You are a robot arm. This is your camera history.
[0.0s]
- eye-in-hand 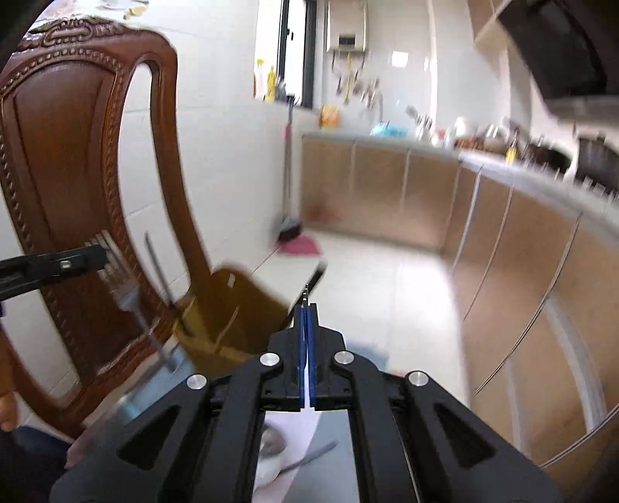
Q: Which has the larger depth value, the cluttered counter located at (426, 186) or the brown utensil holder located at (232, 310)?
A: the cluttered counter
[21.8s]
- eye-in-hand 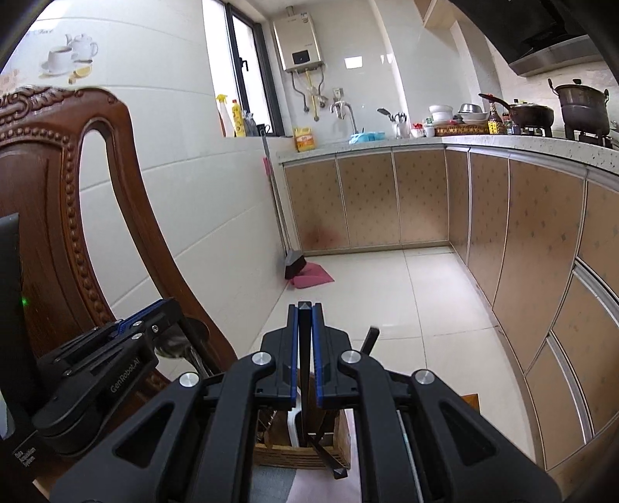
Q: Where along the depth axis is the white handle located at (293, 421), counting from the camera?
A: 20 cm
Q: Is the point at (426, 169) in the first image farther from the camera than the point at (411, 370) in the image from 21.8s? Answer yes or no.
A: yes
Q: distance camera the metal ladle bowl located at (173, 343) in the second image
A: 18 cm
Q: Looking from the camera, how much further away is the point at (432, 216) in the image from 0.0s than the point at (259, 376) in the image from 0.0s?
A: 144 cm
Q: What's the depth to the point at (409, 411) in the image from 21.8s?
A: 6 cm
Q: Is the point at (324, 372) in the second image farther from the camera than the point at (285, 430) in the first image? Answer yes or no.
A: no
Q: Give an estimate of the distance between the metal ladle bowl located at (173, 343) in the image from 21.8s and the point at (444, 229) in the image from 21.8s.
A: 173 cm
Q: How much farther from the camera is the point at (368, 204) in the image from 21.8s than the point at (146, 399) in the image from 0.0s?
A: 132 cm
